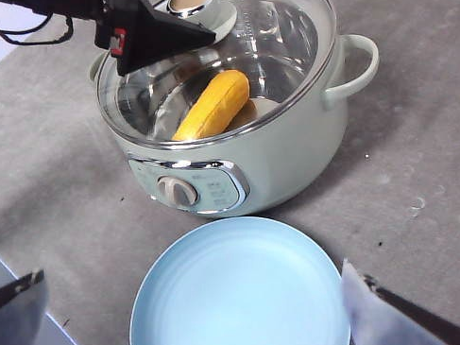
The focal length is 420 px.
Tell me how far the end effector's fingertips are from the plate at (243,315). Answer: 0.277 m
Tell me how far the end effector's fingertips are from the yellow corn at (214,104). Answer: 0.337 m
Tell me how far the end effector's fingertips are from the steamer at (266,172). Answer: 0.261 m
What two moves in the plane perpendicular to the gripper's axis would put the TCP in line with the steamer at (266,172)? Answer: right 0.062 m; down 0.044 m
